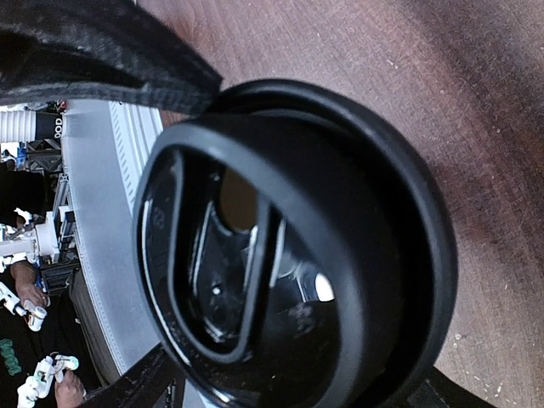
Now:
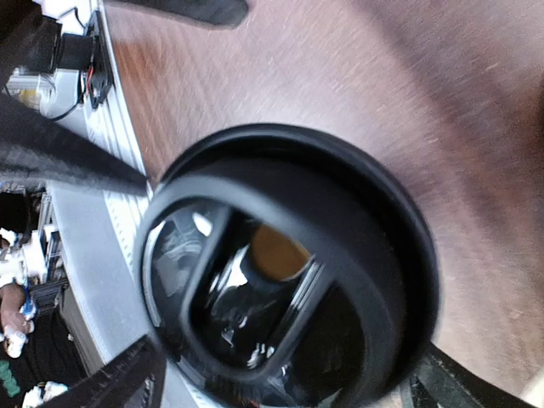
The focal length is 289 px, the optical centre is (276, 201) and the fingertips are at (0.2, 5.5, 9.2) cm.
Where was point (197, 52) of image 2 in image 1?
[235, 24]
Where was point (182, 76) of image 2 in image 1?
[216, 48]
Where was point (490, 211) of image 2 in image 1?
out of view
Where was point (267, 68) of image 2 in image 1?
[315, 40]
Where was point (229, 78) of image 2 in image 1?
[270, 51]
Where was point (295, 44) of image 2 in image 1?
[348, 16]
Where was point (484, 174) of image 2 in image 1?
out of view
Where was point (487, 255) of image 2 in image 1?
out of view
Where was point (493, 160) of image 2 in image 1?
out of view
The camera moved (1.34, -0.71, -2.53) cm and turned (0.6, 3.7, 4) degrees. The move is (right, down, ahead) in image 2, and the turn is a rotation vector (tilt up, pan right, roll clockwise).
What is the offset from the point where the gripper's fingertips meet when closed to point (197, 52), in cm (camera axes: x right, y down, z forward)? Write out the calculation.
In image 1: (235, 24)
Lens distortion: too large to triangulate
Estimated depth ≈ 22.9 cm
Right of the camera ≈ -7.1 cm
Down from the camera ≈ -13.4 cm
Offset = (right, down, depth) - fingertips = (-7.1, -13.4, 22.9) - (0.2, 5.5, 9.2) = (-7.3, -18.9, 13.7) cm
Would the fingertips close on that exact spot? no
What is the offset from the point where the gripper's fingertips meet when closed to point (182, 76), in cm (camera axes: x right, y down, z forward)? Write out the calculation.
In image 1: (216, 48)
Lens distortion: too large to triangulate
Estimated depth ≈ 24.3 cm
Right of the camera ≈ -8.8 cm
Down from the camera ≈ -11.8 cm
Offset = (right, down, depth) - fingertips = (-8.8, -11.8, 24.3) - (0.2, 5.5, 9.2) = (-9.0, -17.3, 15.1) cm
Would the fingertips close on that exact spot? no
